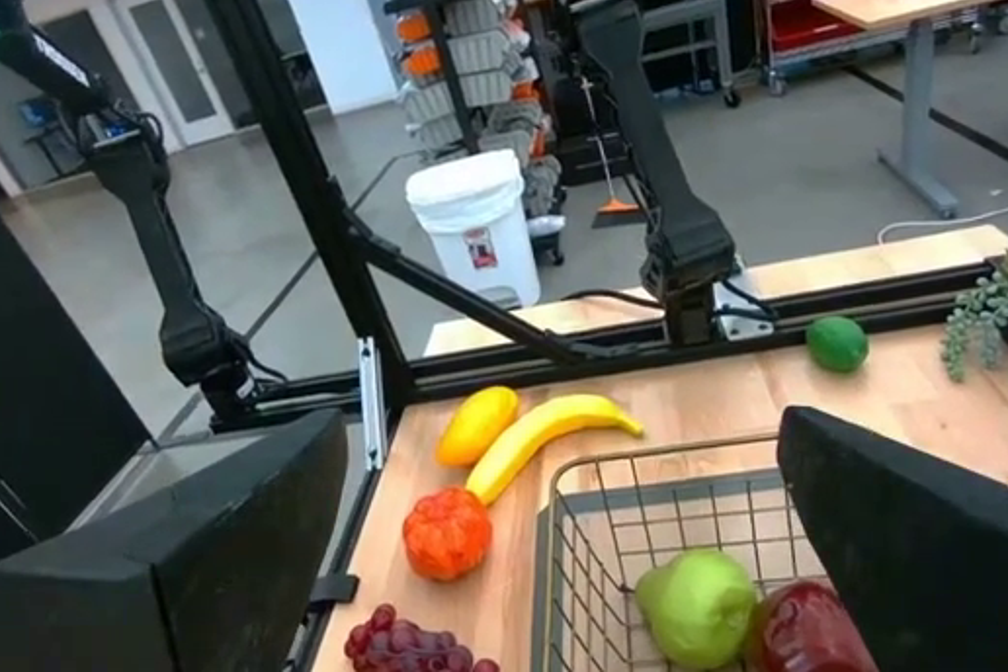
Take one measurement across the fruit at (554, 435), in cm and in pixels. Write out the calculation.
True size ~ 16.8 cm
Edge pixels: (469, 475), (618, 406)
Size in pixels = sqrt((618 - 469)**2 + (475 - 406)**2) = 164 px
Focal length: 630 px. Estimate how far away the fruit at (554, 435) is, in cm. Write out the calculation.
Depth = focal length * true size / size in pixels = 630 * 16.8 / 164 = 64.5 cm
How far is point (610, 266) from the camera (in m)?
2.680
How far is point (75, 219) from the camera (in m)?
5.381
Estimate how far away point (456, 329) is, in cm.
90.3
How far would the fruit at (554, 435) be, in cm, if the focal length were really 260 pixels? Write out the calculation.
Depth = focal length * true size / size in pixels = 260 * 16.8 / 164 = 26.6 cm
